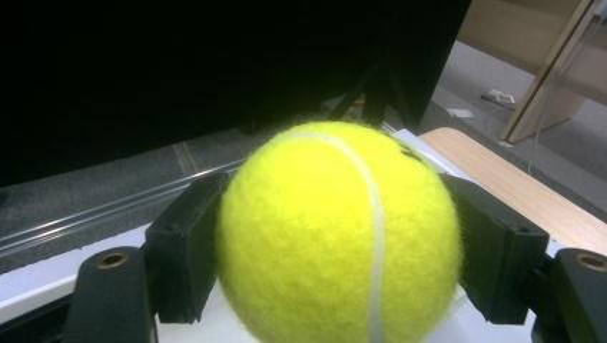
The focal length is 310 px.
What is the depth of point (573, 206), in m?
0.358
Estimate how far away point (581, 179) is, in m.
1.392
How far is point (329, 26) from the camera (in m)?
1.193
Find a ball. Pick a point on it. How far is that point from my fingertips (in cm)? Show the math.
Where the fingertips would meet: at (327, 189), depth: about 11.2 cm
Ball: at (338, 245), depth: about 6.5 cm
Forward = object depth - fingertip depth = 6.5 - 11.2 = -4.7 cm
Right of the fingertips: about -0.1 cm
Down from the fingertips: about 0.9 cm
Straight-line distance = sqrt(forward^2 + right^2 + down^2) = sqrt((-4.7)^2 + (-0.1)^2 + 0.9^2) = 4.8 cm
